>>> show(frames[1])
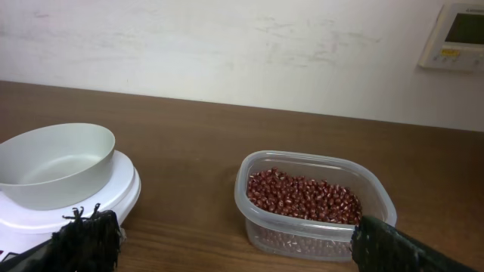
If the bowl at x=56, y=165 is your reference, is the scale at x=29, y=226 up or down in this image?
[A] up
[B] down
B
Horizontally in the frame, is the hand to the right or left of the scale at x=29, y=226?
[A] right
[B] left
A
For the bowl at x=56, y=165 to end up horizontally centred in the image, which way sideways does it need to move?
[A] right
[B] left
A
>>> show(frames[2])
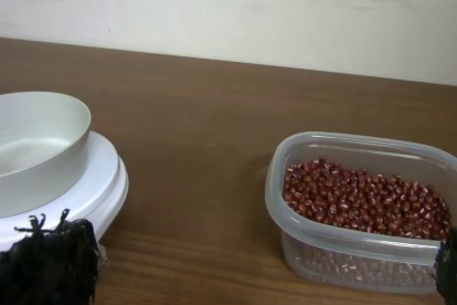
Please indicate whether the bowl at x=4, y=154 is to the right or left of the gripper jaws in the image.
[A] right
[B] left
B
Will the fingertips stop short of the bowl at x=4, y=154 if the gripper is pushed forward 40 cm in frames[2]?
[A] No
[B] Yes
A
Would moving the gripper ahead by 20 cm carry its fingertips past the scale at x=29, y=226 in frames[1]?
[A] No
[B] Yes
B
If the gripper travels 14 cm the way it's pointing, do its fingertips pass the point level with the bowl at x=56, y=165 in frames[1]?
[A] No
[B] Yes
A
